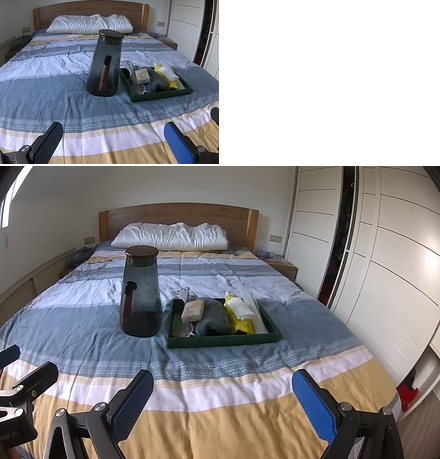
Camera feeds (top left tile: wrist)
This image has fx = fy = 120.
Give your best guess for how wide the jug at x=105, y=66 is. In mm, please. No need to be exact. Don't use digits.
Ninety-seven millimetres.
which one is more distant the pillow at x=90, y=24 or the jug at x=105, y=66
The pillow.
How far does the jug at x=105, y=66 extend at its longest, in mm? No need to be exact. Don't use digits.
Two hundred thirty-seven millimetres.
